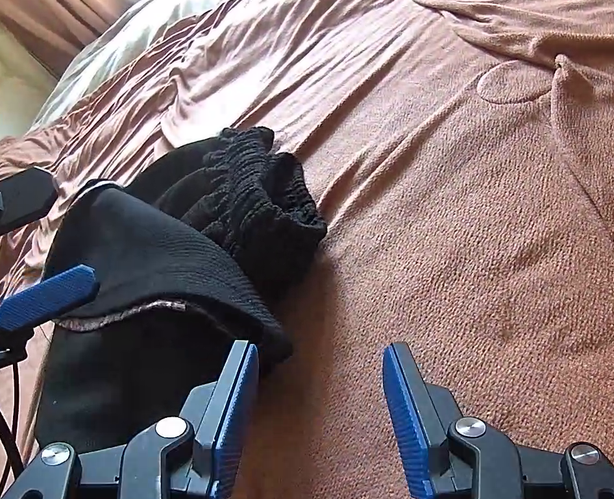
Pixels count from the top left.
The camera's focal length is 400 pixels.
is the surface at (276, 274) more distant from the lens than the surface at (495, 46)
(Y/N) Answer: N
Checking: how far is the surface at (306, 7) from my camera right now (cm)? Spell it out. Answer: fifty-two centimetres
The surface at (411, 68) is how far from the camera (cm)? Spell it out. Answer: thirty-two centimetres
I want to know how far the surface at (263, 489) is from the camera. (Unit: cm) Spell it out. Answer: nineteen centimetres
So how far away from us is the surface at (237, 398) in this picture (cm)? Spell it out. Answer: ten centimetres
